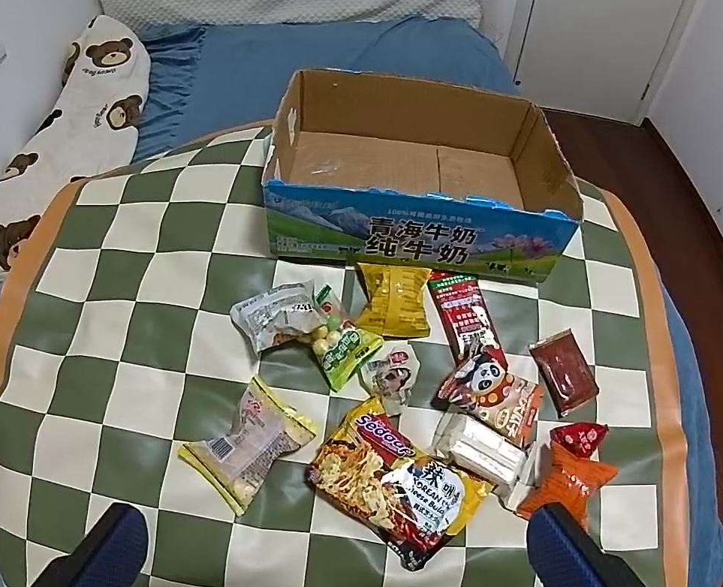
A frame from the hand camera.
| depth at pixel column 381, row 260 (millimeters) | 506 |
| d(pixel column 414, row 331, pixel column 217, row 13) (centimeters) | 164.1 |
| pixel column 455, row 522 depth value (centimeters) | 39.4 |
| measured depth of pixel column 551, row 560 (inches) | 3.6 |
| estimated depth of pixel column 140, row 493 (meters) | 0.365 |
